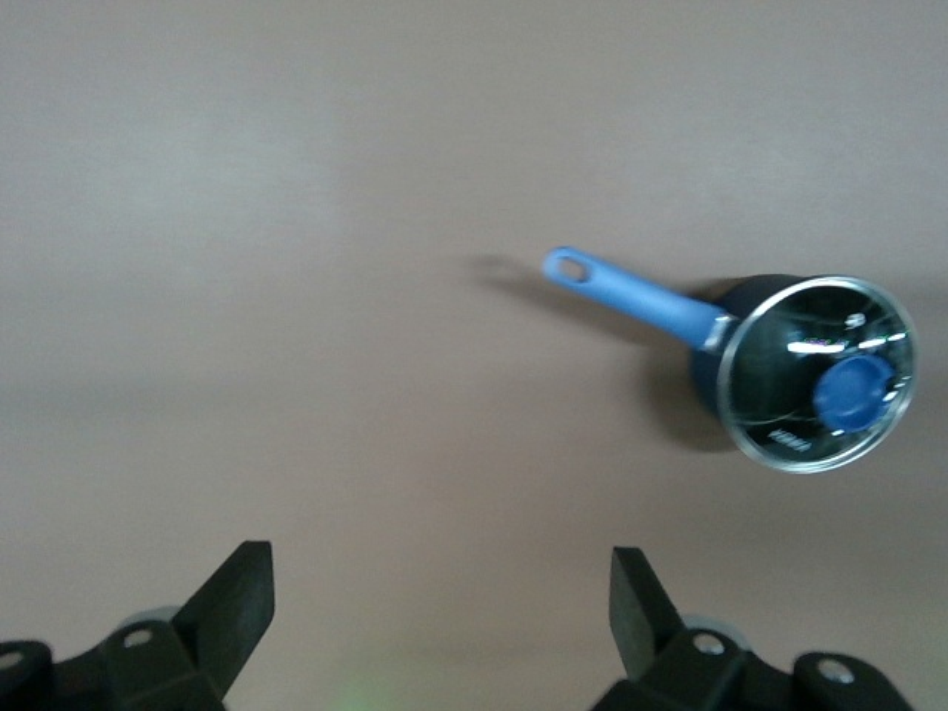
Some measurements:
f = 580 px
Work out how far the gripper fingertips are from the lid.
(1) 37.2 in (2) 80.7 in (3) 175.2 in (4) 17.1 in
(4)
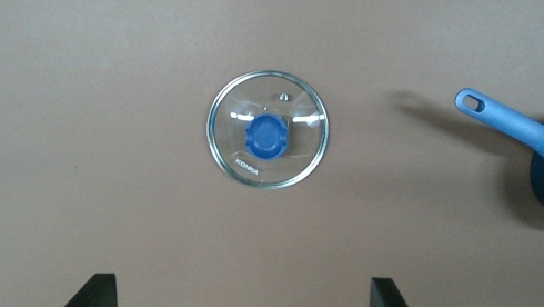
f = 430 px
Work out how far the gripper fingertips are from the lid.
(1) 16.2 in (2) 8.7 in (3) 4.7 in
(1)
